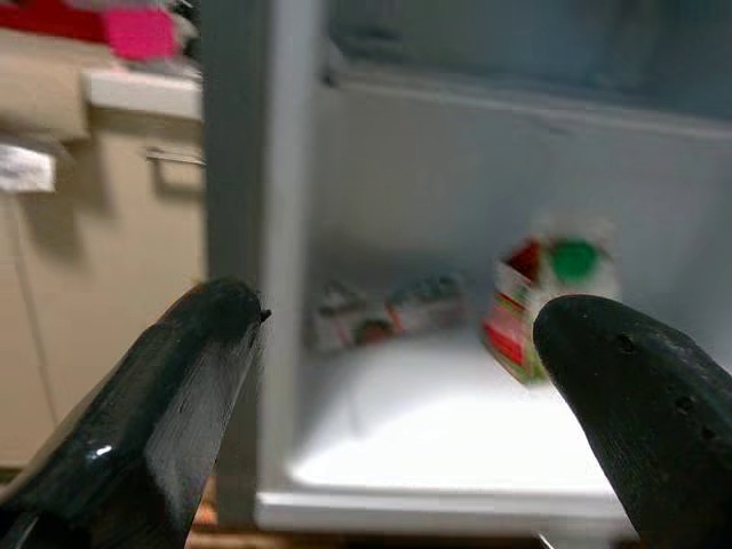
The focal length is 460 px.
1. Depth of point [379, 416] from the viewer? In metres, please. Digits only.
0.295
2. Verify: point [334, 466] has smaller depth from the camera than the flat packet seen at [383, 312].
Yep
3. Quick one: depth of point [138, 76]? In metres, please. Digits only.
0.531
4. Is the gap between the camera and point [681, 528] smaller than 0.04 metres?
Nope
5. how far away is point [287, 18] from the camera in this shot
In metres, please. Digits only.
0.142
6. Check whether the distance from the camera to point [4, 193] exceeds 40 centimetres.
Yep
